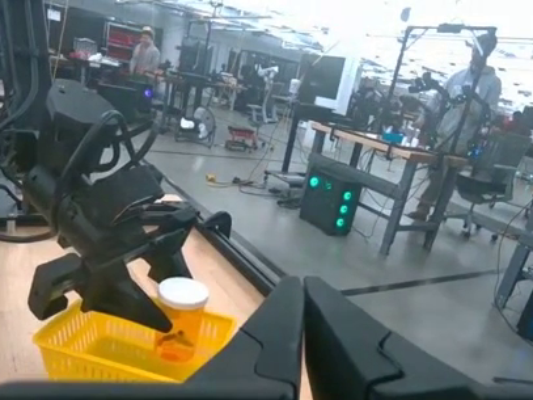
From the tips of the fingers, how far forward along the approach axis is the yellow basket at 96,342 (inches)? 10.5 inches
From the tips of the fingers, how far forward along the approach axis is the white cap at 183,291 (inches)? 10.3 inches
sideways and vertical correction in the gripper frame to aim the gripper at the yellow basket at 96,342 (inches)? 6.9 inches to the left, 8.1 inches down
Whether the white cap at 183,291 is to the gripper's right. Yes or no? No
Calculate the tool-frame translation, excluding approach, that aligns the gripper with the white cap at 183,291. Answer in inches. 3.1 inches to the left, 5.6 inches down
